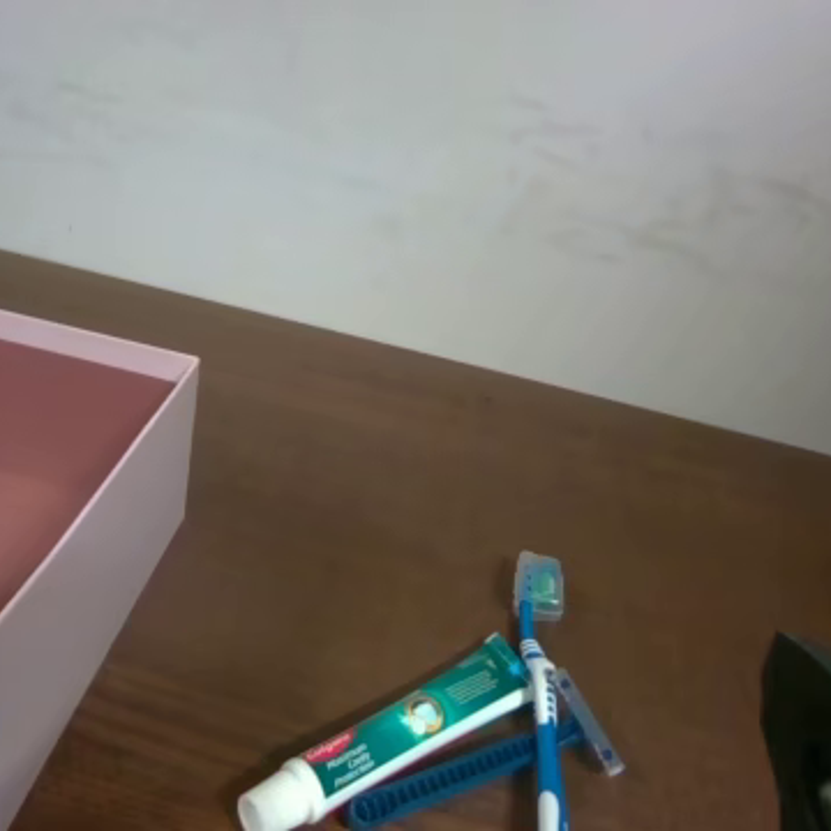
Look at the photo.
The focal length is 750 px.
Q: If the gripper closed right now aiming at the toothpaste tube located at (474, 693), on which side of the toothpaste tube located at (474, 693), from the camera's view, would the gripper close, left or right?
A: Left
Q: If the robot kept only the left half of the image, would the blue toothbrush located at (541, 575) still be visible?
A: No
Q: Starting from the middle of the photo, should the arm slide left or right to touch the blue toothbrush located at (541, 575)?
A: Right
